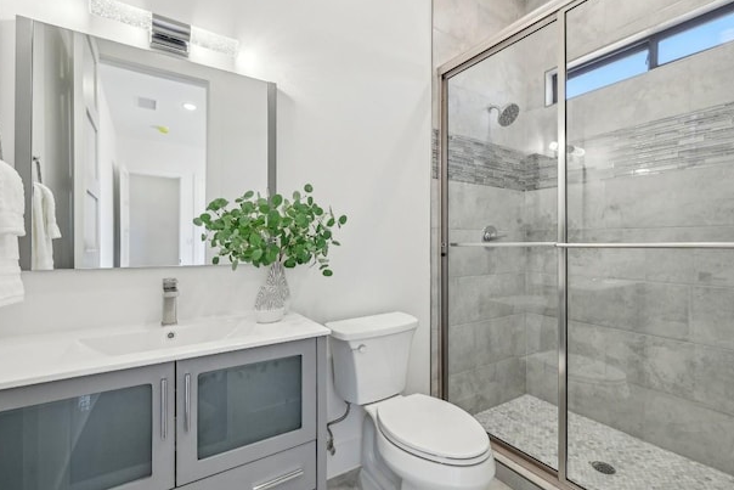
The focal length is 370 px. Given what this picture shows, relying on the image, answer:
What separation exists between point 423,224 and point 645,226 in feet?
3.61

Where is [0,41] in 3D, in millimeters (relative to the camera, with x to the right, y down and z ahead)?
(-1105, -613, 1120)

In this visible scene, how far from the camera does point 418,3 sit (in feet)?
6.63

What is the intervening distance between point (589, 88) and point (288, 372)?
1926 mm

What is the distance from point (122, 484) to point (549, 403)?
6.13 feet

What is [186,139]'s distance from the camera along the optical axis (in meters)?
1.40

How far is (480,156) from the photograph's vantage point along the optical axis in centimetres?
209

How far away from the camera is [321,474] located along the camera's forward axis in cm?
122

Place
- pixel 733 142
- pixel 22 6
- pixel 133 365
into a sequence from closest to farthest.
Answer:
pixel 133 365 → pixel 22 6 → pixel 733 142

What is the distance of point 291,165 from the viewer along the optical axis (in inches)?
63.0

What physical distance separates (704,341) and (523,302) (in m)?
0.80

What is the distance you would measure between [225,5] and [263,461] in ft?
5.42

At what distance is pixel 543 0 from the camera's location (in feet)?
8.05

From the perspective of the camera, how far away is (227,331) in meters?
1.33

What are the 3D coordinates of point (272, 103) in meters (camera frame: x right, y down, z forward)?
(-0.40, -0.59, 1.54)

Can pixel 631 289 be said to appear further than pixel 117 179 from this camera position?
Yes

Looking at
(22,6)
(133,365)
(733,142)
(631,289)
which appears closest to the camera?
(133,365)

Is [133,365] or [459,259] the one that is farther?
[459,259]

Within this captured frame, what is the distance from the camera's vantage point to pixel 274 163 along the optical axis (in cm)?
154

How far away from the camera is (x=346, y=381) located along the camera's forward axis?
61.2 inches

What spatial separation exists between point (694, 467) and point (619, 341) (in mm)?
599

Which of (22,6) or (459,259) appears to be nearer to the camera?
(22,6)

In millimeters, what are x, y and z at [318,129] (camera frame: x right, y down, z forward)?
(-219, -529, 1675)
